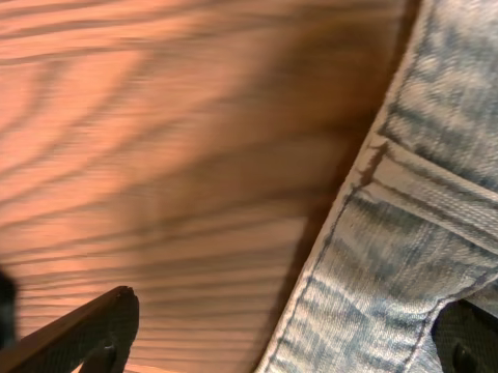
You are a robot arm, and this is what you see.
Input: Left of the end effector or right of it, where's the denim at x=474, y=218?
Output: Right.
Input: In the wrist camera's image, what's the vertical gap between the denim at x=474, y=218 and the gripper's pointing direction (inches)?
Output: 1.0 inches up.
